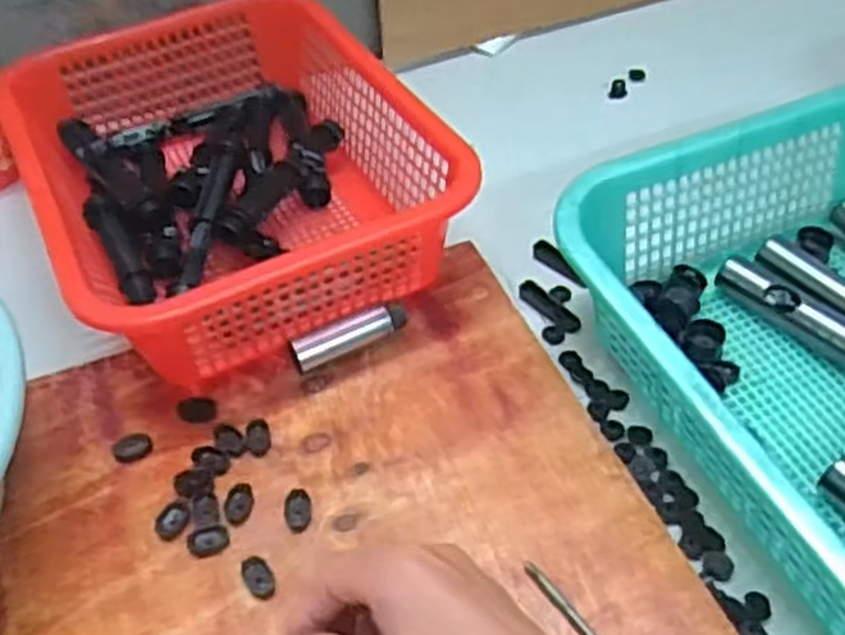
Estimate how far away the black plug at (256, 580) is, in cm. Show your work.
Opposite edges: (258, 556), (259, 599)
Actual size ≈ 2.2 cm
Size in the image = √((259 - 258)² + (599 - 556)²) = 43 px
Focal length ≈ 890 px
Depth = focal length × actual size / size in the image = 890 × 2.2 / 43 = 45.5 cm
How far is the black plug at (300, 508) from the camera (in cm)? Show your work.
Opposite edges: (298, 488), (298, 533)
Actual size ≈ 2.4 cm
Size in the image = 533 - 488 = 45 px
Depth = focal length × actual size / size in the image = 890 × 2.4 / 45 = 47.5 cm
